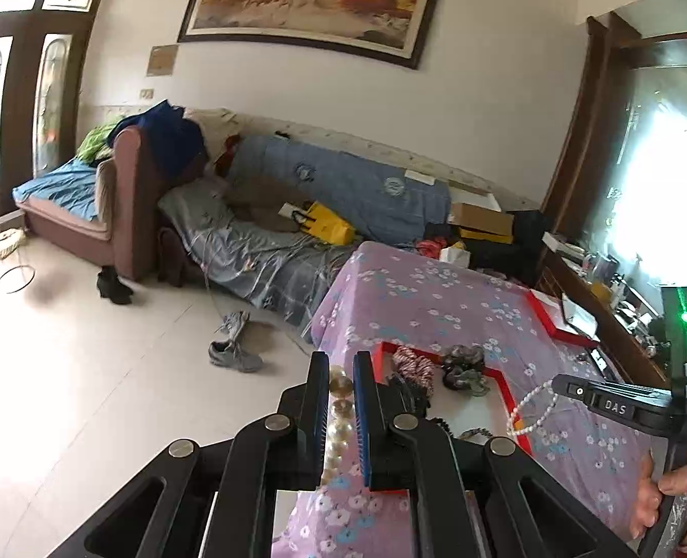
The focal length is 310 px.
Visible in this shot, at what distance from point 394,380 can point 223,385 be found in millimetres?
1051

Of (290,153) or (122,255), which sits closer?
(122,255)

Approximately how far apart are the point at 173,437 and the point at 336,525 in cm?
99.9

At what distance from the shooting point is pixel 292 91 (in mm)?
1903

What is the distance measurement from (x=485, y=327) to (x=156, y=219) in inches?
67.40

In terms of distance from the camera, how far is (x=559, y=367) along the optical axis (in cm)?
65.2

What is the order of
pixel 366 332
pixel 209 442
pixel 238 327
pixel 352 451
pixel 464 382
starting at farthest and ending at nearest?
pixel 238 327, pixel 209 442, pixel 366 332, pixel 464 382, pixel 352 451

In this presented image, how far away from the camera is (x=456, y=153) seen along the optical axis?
1937 mm

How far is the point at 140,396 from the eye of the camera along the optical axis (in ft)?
3.43

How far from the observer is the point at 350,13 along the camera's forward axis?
1559 mm

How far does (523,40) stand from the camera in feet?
4.63

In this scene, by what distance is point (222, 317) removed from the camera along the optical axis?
1.60 metres

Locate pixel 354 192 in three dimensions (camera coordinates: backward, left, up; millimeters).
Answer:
(-1879, -71, 532)

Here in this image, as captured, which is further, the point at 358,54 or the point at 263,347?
the point at 358,54

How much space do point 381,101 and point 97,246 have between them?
2.08 m

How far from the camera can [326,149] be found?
6.459ft

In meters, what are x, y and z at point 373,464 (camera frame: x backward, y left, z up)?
(-0.066, -0.007, -0.045)
